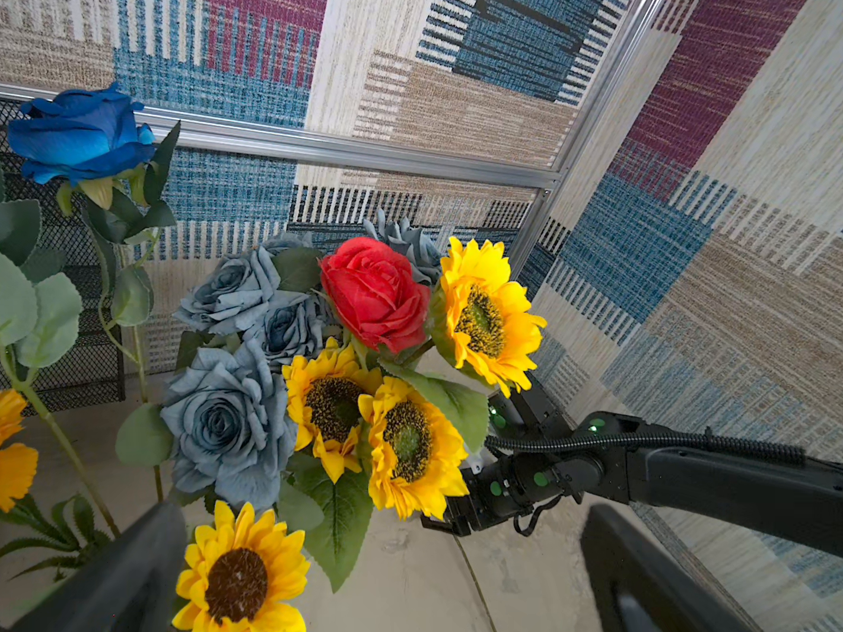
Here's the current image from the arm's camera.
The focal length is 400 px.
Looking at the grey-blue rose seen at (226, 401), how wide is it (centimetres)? 7 cm
